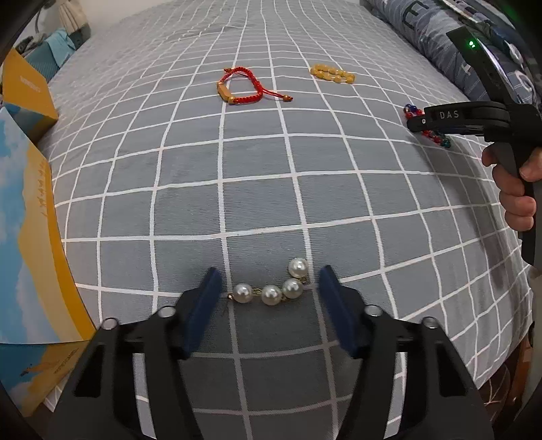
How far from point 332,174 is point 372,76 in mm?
234

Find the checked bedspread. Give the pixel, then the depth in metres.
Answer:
[257, 162], 0.143 metres

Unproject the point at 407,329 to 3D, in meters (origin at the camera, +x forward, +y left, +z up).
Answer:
(0.064, -0.057, -0.044)

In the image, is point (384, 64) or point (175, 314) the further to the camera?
point (384, 64)

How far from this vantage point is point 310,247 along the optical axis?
0.122 metres

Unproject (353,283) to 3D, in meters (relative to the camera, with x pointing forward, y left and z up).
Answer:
(0.114, -0.050, -0.036)

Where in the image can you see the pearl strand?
(271,288)

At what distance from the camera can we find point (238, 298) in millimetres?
107

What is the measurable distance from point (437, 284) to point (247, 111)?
212 millimetres

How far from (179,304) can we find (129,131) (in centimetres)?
17.7

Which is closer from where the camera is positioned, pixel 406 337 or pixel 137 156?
pixel 406 337

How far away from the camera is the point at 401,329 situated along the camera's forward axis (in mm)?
64

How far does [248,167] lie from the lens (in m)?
0.141

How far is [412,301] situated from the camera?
0.357 feet

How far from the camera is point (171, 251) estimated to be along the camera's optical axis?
0.118 meters

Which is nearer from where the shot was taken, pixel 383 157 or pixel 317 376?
pixel 317 376

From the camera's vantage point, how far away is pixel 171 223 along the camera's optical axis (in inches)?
4.89

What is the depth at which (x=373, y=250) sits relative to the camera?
0.122 m

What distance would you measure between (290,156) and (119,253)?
141 millimetres
